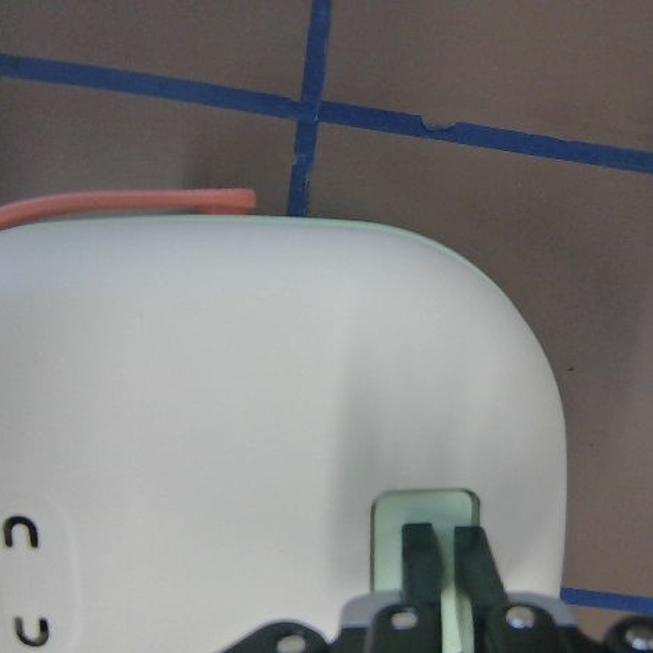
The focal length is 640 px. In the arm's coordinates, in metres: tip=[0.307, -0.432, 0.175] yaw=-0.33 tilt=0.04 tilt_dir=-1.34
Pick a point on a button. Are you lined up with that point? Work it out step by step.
Button: pixel (393, 517)
Spot straight below the gripper: (408, 400)
Gap right in the image ≈ -0.012 m
Gap up in the image ≈ 0.014 m (measured in the arm's xy plane; from this camera angle, the point appears below the landing spot)
Image right, in the arm's axes = (cos(yaw), sin(yaw)) = (cos(-0.33), sin(-0.33)) = (0.946, -0.324)
Image up, in the arm's axes = (-sin(yaw), cos(yaw)) = (0.324, 0.946)
Move = gap right × image right + gap up × image up = -0.012 × (0.946, -0.324) + 0.014 × (0.324, 0.946) = (-0.007, 0.017) m
Target = tip + move = (0.307, -0.432) + (-0.007, 0.017) = (0.300, -0.415) m
Distance to move = √((-0.007)² + 0.017²) = 0.018 m
Lined up (within 0.02 m)? 0.018 < 0.02, so yes
